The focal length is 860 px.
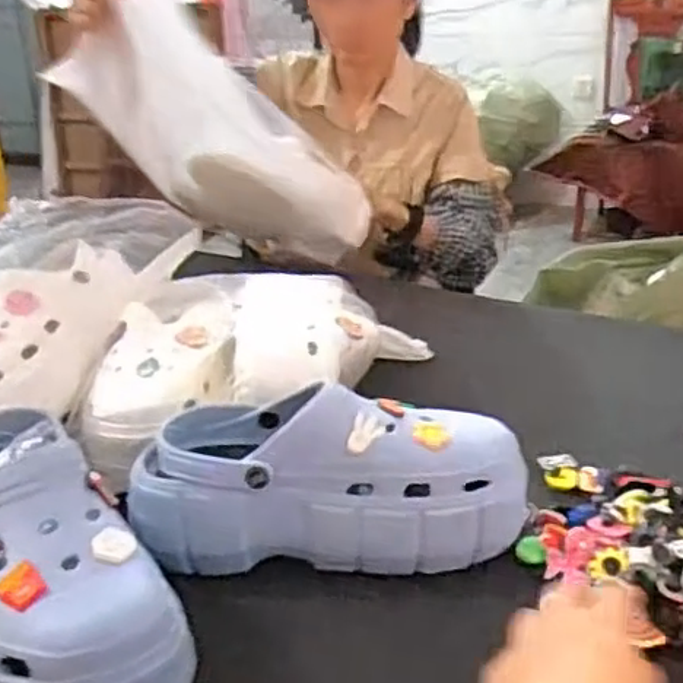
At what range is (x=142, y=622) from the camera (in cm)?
44.8

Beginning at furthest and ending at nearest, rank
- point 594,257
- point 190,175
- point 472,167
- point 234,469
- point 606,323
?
point 594,257, point 472,167, point 190,175, point 606,323, point 234,469

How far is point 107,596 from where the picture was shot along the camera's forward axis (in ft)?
1.472

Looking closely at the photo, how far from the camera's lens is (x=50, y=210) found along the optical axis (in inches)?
33.27

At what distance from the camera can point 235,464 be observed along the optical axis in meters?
0.545

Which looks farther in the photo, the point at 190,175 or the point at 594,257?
the point at 594,257

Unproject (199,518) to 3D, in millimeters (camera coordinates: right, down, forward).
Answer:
(-90, 113, 554)

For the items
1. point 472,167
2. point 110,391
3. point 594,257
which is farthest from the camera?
point 594,257

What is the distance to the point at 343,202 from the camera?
1.084 meters

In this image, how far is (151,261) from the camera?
806mm

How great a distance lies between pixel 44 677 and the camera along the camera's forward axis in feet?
1.422

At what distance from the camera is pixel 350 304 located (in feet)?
2.580

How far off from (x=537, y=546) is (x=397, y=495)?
108 mm

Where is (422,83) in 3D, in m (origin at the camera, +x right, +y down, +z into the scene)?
(0.123, -0.391, 1.295)

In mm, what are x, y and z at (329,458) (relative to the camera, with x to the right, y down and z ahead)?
(-8, 74, 546)

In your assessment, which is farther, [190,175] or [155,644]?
[190,175]

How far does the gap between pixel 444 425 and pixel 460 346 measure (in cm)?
33.5

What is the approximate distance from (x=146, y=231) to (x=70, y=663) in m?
0.476

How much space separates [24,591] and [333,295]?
408 millimetres

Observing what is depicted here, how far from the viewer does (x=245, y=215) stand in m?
1.108

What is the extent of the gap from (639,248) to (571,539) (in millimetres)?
1208

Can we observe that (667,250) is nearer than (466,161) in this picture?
No

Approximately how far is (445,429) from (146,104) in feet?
2.010
